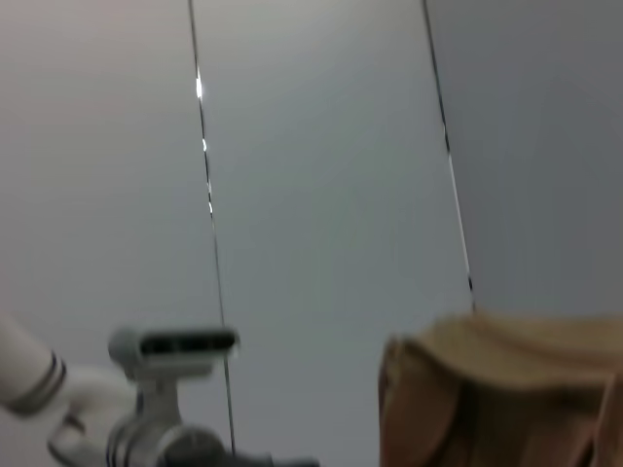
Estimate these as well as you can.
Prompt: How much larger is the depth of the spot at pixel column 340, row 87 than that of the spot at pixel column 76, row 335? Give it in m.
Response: The spot at pixel column 340, row 87 sits 0.16 metres further back.

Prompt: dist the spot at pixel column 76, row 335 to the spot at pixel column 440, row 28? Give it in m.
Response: I get 0.76 metres.

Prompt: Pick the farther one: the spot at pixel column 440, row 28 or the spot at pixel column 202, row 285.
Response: I think the spot at pixel column 440, row 28.

